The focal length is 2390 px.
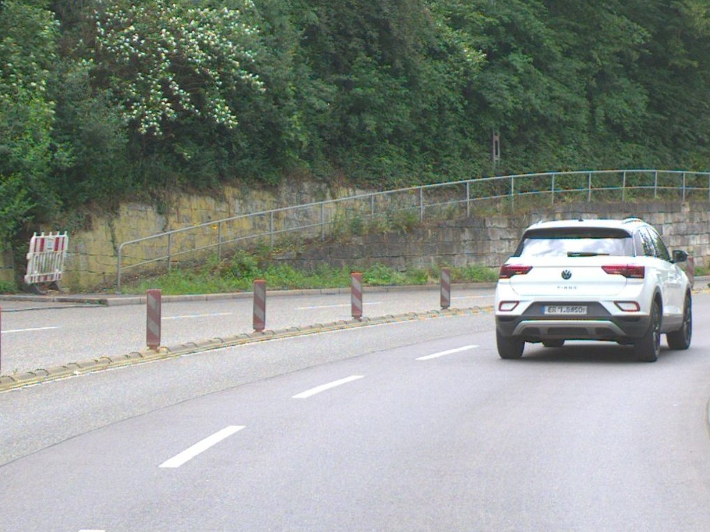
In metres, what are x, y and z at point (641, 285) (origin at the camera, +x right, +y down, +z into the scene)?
(3.02, 0.21, 25.19)

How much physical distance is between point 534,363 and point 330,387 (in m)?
4.71

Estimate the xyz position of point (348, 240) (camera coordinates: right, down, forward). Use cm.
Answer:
(-14, -53, 5065)

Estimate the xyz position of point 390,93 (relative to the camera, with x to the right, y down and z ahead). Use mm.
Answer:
(795, -3817, 53151)

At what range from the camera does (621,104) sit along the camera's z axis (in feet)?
207

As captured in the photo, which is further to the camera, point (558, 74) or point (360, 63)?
point (558, 74)

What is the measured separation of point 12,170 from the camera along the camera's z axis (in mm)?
41534

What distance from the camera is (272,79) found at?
157 feet

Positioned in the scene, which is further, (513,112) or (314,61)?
(513,112)

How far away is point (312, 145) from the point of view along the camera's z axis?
168 ft

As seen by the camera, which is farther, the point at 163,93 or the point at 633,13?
the point at 633,13

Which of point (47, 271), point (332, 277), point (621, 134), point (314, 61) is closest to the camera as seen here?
point (47, 271)

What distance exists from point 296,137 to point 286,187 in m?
1.11

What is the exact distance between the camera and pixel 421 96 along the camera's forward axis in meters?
55.1

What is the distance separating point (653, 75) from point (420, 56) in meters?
13.7

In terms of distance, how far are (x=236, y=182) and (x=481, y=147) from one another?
391 inches

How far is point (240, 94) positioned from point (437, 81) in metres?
8.45

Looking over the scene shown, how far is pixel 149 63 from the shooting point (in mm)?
45392

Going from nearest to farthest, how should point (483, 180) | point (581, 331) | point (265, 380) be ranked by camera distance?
point (265, 380) → point (581, 331) → point (483, 180)

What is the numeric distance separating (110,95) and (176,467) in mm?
30111

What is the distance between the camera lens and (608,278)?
25.2 m

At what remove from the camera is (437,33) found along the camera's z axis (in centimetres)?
5442

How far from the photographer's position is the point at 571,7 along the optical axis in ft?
217
